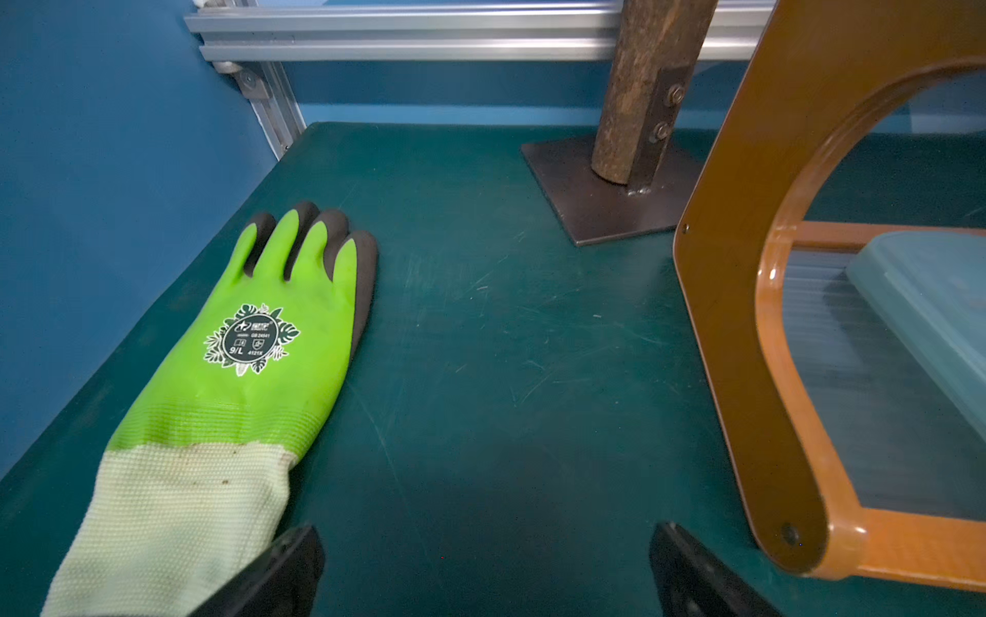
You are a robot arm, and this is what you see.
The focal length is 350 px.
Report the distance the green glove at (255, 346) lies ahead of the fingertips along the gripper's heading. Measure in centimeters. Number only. 10.0
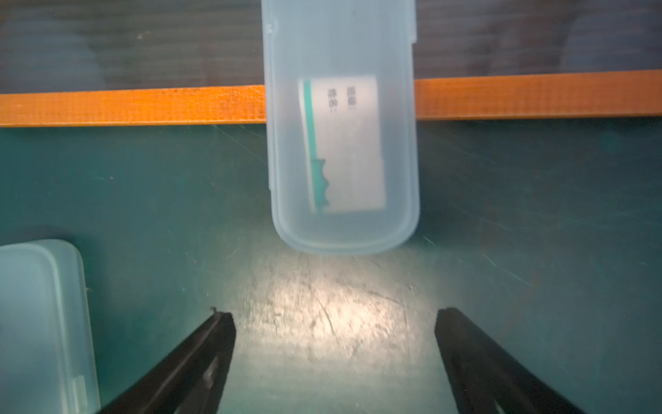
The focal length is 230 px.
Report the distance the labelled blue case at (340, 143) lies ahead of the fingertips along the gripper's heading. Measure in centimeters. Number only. 5.7
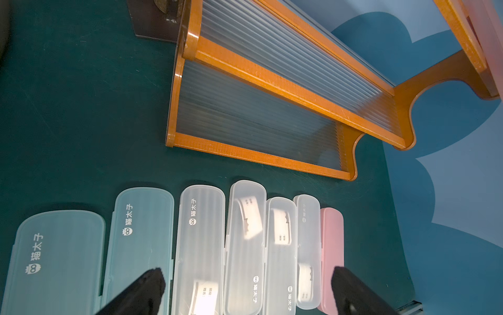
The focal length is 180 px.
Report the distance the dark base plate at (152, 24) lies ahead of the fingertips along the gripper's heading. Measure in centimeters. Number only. 32.3
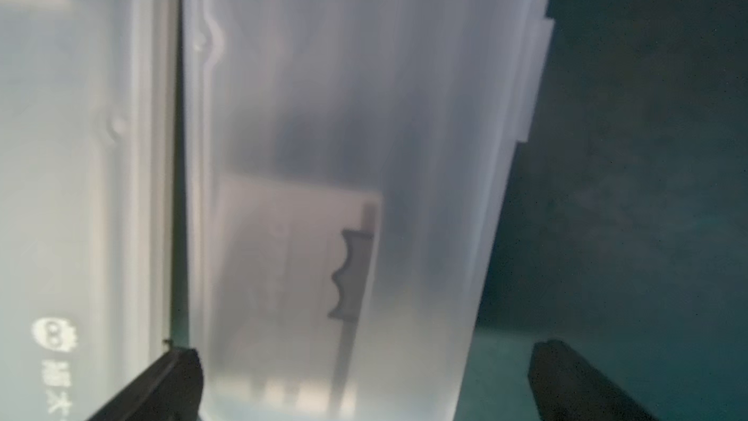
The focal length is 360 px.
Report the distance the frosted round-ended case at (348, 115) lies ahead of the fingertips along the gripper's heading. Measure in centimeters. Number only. 2.3
